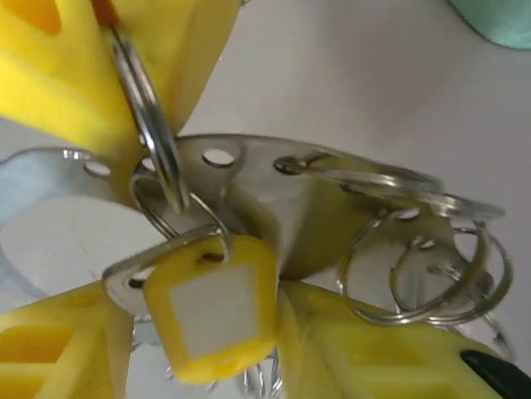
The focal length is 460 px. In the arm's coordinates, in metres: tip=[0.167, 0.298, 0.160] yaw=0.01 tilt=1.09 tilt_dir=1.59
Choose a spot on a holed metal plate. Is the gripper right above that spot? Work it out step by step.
Holed metal plate: at (237, 170)
Where the gripper would land: (206, 300)
Gap right in the image ~ 0.006 m
Gap up in the image ~ 0.011 m
Image right, in the arm's axes = (cos(yaw), sin(yaw)) = (cos(0.01), sin(0.01)) = (1.000, 0.010)
Image up, in the arm's axes = (-sin(yaw), cos(yaw)) = (-0.010, 1.000)
Move = gap right * image right + gap up * image up = 0.006 * (1.000, 0.010) + 0.011 * (-0.010, 1.000) = (0.006, 0.011) m
New position = tip + move = (0.167, 0.298) + (0.006, 0.011) = (0.173, 0.309) m
Length of the move = sqrt(0.006**2 + 0.011**2) = 0.013 m
Lined up (within 0.02 m)? 0.013 < 0.02, so yes
